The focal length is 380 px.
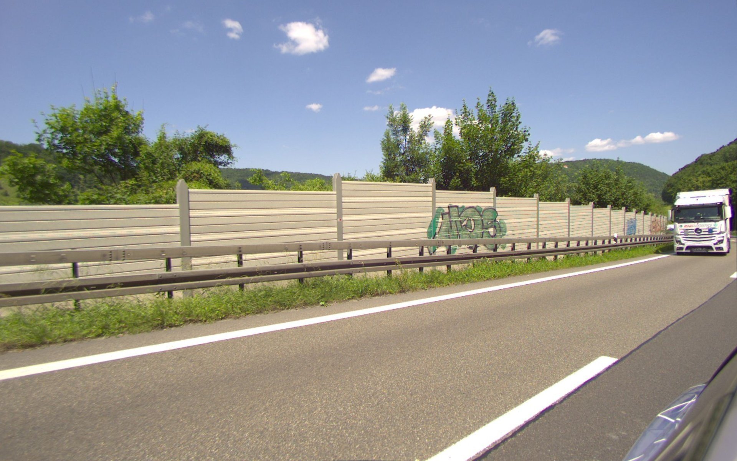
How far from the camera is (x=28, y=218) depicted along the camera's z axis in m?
6.47

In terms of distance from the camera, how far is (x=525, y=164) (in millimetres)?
18564

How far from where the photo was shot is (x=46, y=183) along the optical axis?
12.9 meters

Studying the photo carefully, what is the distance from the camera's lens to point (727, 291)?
9.16m

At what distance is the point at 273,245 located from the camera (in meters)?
7.74

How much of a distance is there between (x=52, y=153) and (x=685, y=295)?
18193 millimetres

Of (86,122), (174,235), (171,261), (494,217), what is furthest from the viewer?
(494,217)

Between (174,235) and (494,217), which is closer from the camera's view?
(174,235)

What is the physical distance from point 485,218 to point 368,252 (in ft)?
20.5

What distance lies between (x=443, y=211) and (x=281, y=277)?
24.5 ft

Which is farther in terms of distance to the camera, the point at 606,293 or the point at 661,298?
the point at 606,293

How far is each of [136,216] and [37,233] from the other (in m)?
1.52

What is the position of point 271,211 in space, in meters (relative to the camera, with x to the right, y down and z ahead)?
(-2.24, -0.33, 9.24)

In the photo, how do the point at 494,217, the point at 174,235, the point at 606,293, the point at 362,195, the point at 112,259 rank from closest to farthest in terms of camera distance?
the point at 112,259 → the point at 174,235 → the point at 606,293 → the point at 362,195 → the point at 494,217

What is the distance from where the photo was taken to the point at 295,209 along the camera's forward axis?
9.66 metres

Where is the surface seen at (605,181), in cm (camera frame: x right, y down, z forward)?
(2292, -408, 3609)

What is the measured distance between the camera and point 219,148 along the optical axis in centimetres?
1484

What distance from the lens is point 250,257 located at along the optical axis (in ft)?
29.3

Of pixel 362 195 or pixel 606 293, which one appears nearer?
pixel 606 293

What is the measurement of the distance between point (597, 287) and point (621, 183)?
32.0 m

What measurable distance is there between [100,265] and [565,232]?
20733mm

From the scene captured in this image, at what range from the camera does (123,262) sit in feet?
24.1

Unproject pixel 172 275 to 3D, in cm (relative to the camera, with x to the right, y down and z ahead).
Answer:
(-319, 79, 636)
